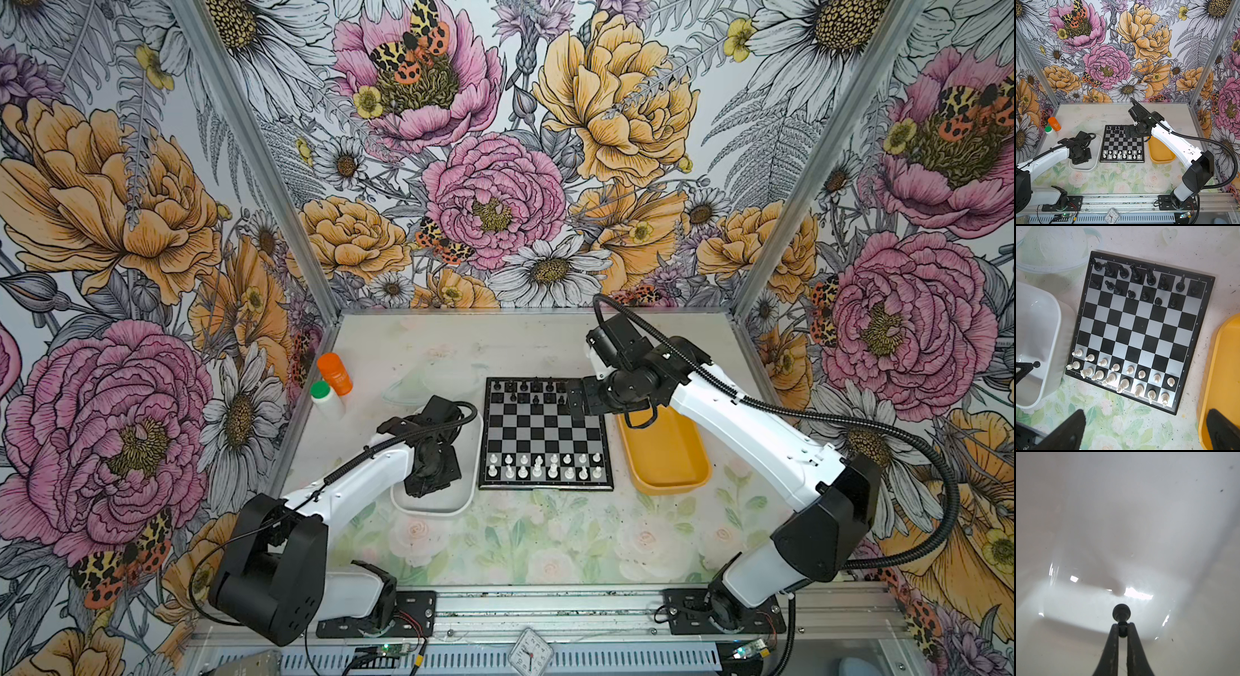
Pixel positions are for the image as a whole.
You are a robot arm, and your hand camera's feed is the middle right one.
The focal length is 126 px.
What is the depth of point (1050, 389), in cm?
29.4
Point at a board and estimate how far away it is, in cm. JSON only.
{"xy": [1139, 326], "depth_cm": 28.0}
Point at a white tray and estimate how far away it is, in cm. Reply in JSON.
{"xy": [1028, 290], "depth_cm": 27.8}
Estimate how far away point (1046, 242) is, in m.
0.328
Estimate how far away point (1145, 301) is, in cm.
27.6
